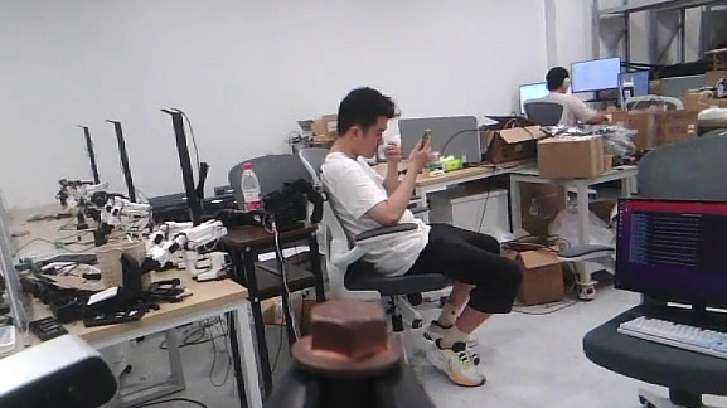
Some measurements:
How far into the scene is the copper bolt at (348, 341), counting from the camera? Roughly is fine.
0.1m.

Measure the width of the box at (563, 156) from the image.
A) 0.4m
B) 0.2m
B)

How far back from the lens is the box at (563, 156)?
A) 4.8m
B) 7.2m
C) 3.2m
C)

